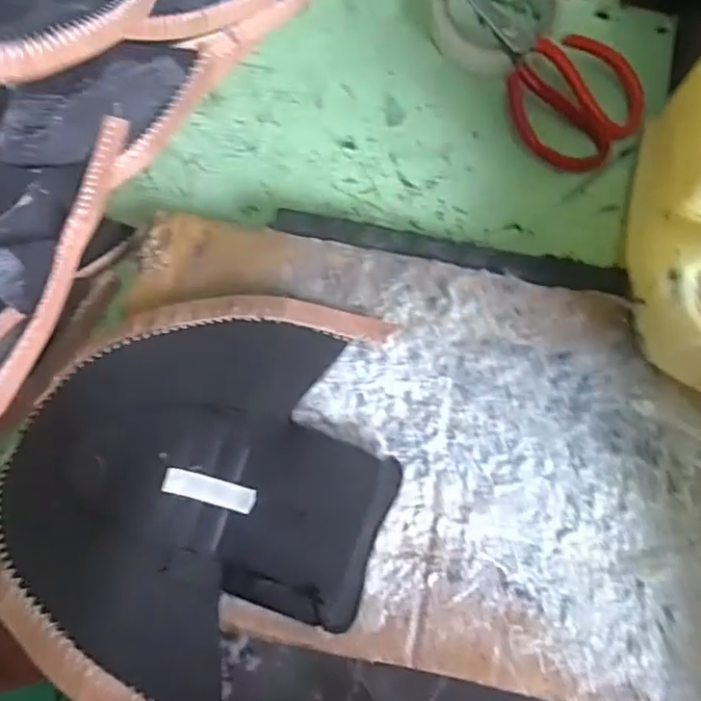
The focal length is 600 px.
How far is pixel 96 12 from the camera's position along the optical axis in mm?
332

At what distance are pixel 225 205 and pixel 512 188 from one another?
208mm

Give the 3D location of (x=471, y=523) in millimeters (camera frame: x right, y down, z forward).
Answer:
(68, 97, 355)

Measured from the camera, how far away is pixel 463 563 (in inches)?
13.85

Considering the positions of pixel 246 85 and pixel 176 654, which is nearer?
pixel 176 654

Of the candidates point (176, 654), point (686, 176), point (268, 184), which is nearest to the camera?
point (176, 654)

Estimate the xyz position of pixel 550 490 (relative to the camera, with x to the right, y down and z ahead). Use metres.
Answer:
(0.114, 0.079, 0.359)

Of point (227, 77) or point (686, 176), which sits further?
point (227, 77)

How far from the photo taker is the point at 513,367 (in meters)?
0.372

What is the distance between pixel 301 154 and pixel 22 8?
19.6 cm

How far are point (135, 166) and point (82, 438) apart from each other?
0.654 feet

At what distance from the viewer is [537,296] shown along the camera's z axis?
38.7cm

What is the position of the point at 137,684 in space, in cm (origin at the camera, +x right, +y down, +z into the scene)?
(-10.5, 16.2, 30.4)

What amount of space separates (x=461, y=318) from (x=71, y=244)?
24.9 centimetres

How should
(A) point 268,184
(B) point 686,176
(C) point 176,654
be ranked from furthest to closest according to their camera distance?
1. (A) point 268,184
2. (B) point 686,176
3. (C) point 176,654

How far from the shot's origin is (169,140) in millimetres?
431

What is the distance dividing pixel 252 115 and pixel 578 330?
278mm

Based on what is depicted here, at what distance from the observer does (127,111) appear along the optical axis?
16.20 inches

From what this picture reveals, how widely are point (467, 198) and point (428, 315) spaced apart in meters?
0.109

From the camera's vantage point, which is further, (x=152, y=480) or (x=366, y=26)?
(x=366, y=26)

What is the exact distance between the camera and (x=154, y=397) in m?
0.345

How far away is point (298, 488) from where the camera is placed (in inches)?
13.52

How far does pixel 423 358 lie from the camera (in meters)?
0.372
